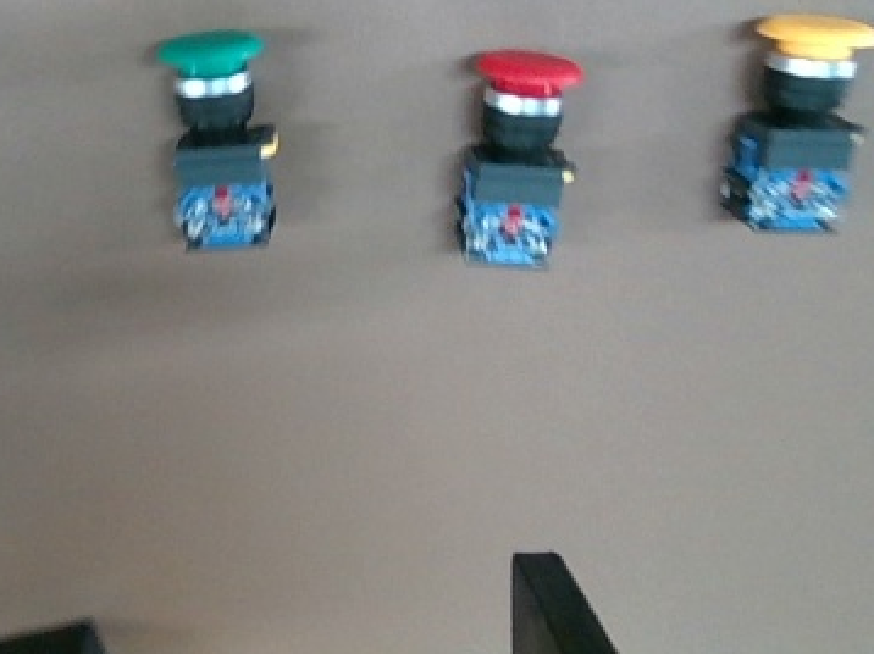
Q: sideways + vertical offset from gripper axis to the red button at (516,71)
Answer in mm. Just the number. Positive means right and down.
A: (90, -95)
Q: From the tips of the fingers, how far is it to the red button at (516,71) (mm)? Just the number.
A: 223
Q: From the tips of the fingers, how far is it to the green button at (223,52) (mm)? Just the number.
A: 209
